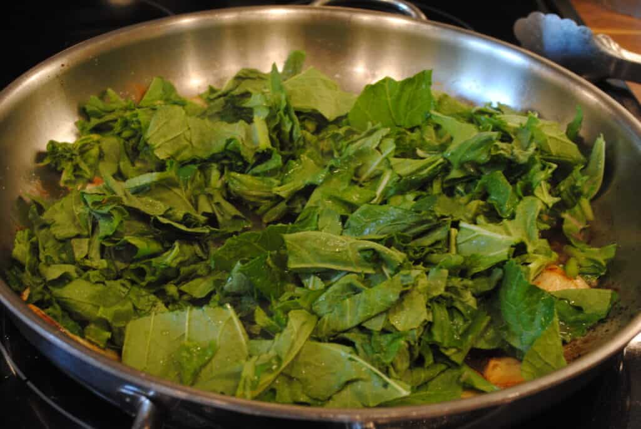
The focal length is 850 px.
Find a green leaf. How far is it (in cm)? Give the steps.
Pixel: (190, 330)
Endpoints: (125, 341), (248, 352)
Size in pixels = √((248 - 125)² + (352 - 341)²) = 123 px
True size ≈ 5.0 cm
Depth = focal length × true size / size in pixels = 850 × 5.0 / 123 = 34.6 cm
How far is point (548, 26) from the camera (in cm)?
51.5
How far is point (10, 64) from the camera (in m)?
0.497
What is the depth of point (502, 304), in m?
0.367
